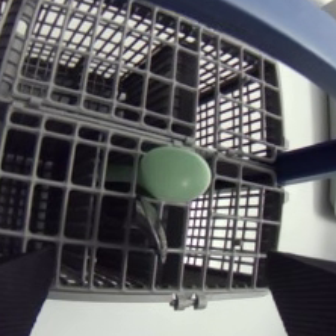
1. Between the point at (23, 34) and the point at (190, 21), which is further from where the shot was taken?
the point at (190, 21)
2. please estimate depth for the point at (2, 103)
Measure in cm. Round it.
about 12 cm
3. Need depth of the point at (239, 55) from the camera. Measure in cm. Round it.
about 19 cm
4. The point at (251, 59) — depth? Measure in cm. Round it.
about 21 cm
